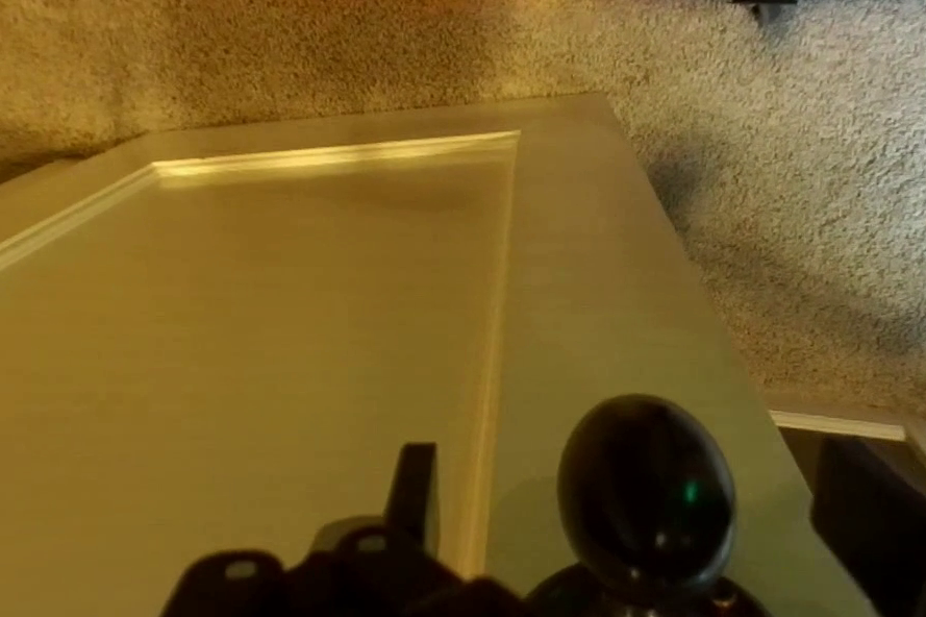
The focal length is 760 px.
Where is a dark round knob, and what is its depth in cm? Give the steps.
Location: (645, 491)
Opposite edges: (645, 395), (645, 603)
Size in pixels = 603 − 395 = 208 px
Physical size ≈ 4.3 cm
Depth = focal length × physical size / size in pixels = 760 × 4.3 / 208 = 15.7 cm
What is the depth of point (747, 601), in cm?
17.9
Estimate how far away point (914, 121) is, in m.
0.984
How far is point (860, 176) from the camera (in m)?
1.022
